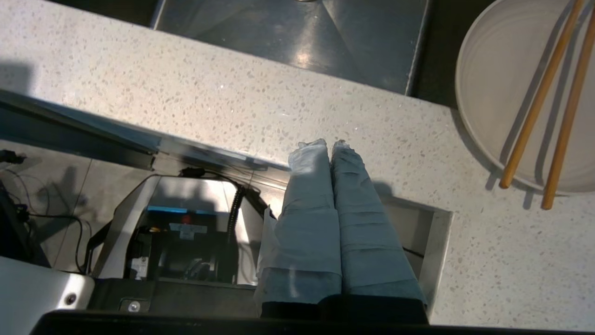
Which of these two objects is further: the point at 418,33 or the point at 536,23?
the point at 418,33

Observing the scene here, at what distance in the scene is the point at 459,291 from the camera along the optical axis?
29.0 centimetres

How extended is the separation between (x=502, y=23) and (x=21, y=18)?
0.510 meters

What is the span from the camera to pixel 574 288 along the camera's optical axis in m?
0.292

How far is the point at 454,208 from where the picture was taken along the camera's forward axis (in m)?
0.300

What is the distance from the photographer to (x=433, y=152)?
1.016 feet

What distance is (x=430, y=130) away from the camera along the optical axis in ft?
1.028

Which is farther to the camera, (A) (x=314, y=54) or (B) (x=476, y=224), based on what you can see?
(A) (x=314, y=54)

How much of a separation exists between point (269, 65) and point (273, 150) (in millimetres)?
91

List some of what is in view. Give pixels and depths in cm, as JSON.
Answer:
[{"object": "plate", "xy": [502, 84], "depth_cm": 30.5}]

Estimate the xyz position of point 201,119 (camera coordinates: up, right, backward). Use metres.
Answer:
(0.050, -0.101, -0.307)

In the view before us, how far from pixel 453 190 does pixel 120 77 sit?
36.5cm

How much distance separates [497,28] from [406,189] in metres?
0.191

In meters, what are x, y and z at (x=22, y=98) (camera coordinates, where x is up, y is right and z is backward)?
(0.075, -0.296, -0.317)

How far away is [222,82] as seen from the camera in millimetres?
313

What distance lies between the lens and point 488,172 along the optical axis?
1.005ft

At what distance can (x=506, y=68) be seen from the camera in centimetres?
30.7
